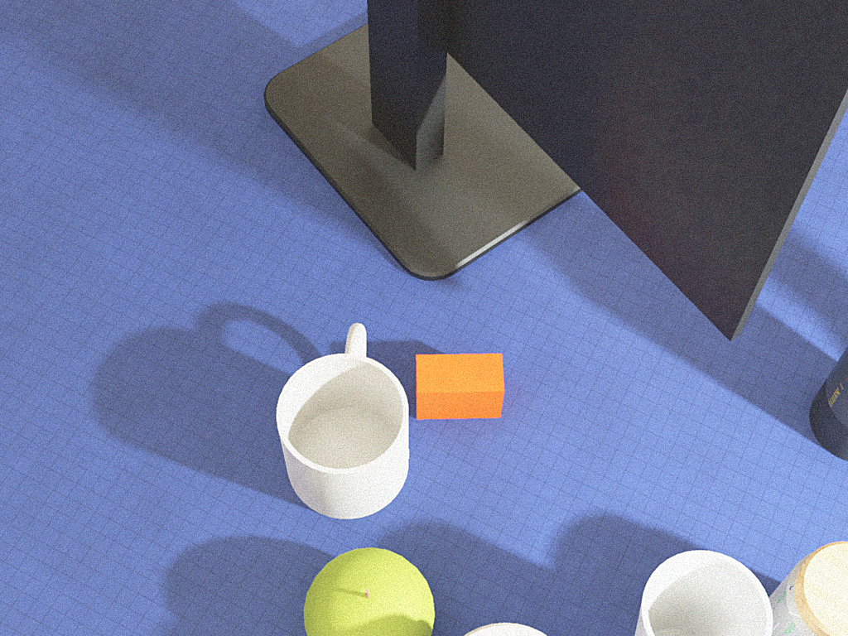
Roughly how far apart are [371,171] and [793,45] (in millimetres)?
431

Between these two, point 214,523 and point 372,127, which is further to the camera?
point 372,127

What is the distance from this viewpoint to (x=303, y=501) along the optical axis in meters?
0.834

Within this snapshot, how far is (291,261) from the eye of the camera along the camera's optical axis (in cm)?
92.2

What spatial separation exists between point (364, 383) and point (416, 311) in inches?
3.78

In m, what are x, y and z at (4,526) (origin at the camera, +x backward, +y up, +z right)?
(-0.825, -0.133, -0.267)

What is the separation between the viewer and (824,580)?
27.70 inches

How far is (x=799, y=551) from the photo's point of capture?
0.822 m

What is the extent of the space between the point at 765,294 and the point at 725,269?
0.209 meters

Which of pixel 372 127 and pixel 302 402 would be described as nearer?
pixel 302 402

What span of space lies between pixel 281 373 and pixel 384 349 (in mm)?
72

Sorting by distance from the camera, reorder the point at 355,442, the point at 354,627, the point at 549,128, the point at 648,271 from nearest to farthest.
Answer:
the point at 354,627
the point at 549,128
the point at 355,442
the point at 648,271

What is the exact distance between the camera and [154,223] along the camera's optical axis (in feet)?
3.073

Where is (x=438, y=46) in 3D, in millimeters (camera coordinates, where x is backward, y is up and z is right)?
(-845, 177, 9)

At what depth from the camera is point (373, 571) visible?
2.435 feet

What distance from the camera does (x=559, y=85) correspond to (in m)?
0.759

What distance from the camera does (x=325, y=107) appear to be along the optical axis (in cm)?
97.6
